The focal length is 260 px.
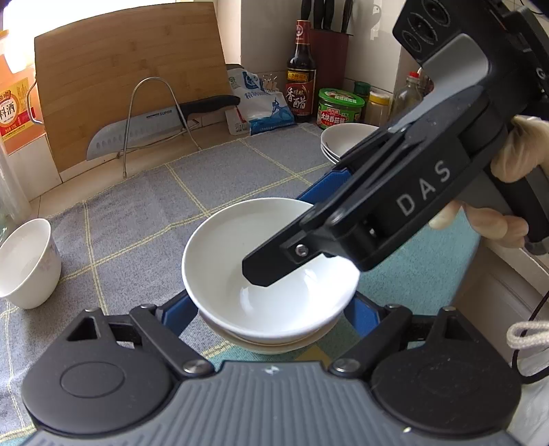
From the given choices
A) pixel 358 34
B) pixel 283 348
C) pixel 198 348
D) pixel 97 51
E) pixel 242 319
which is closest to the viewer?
pixel 283 348

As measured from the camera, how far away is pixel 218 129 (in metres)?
0.509

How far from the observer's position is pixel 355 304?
12.1 centimetres

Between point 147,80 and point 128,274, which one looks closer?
point 128,274

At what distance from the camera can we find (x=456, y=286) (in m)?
0.232

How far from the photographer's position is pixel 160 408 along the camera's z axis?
4.2 centimetres

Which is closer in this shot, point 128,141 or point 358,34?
point 128,141

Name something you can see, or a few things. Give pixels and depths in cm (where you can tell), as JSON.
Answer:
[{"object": "floral bowl", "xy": [27, 264]}, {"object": "white bowl", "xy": [240, 247], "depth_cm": 18.1}]

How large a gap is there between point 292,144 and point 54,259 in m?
0.419

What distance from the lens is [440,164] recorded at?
0.061 meters

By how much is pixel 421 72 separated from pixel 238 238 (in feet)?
1.967

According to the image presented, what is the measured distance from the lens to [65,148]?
28.6cm

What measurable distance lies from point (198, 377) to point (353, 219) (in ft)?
0.194

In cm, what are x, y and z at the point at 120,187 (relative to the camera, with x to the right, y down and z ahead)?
(-23.7, -6.8, 34.5)

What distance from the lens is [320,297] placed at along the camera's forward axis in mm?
156

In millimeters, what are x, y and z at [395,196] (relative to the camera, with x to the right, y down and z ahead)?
(34, -9, 65)

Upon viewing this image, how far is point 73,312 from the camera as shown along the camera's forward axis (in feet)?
0.632

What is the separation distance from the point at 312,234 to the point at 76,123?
1.351 ft
